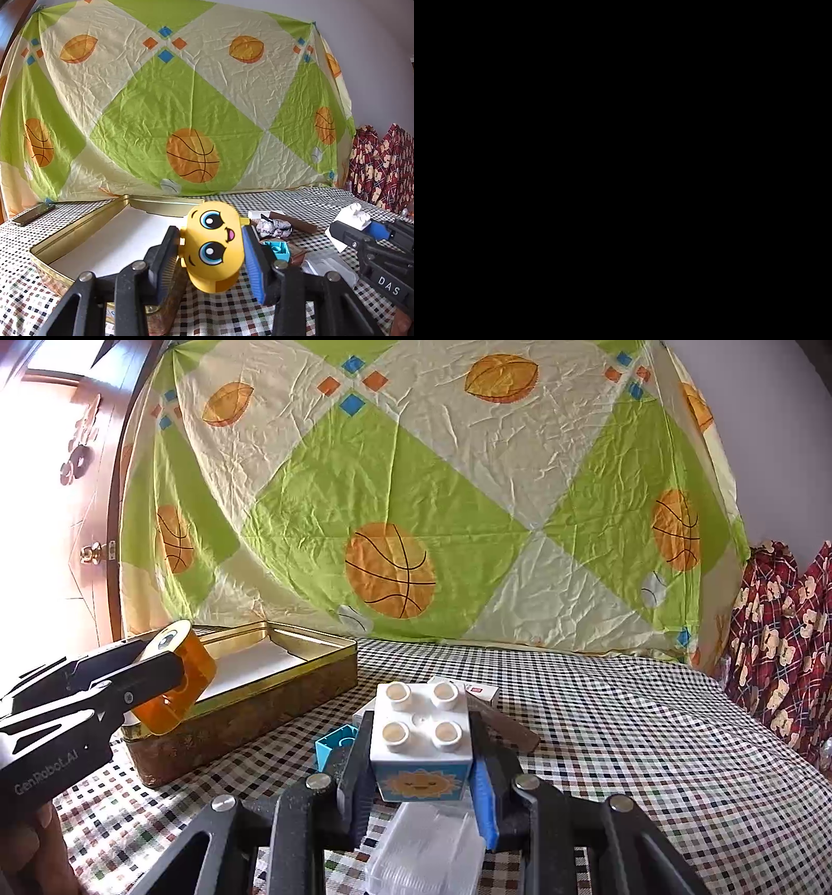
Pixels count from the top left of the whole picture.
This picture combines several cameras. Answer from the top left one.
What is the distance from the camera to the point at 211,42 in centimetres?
49.4

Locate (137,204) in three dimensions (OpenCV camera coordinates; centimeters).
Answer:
(-16.5, 8.4, 40.5)

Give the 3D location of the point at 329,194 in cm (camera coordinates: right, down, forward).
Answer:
(43.8, 8.5, 54.1)

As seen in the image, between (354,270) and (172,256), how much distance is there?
0.265m

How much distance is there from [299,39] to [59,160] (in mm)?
1018

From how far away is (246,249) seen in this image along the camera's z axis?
0.098 m

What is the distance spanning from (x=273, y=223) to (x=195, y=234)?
0.209m

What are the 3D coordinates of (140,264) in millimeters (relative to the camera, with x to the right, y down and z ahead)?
(-32, 45, 74)

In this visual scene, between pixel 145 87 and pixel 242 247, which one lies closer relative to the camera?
pixel 242 247

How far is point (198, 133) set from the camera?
1.703 feet

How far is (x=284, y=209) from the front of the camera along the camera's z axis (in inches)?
17.68

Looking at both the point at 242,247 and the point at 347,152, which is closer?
the point at 242,247

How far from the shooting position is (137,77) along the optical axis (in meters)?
0.454

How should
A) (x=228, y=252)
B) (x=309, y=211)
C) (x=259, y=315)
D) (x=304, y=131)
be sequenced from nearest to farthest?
(x=228, y=252) < (x=259, y=315) < (x=309, y=211) < (x=304, y=131)

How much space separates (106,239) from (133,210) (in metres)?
0.129

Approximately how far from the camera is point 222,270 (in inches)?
3.83

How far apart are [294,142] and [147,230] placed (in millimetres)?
552

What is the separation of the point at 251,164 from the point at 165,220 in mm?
330

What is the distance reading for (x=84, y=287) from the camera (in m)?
0.054

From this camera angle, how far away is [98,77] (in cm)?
42.2

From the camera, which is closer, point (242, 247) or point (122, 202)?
point (242, 247)

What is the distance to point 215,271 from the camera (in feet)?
0.318

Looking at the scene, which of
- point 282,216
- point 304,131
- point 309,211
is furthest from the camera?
point 304,131
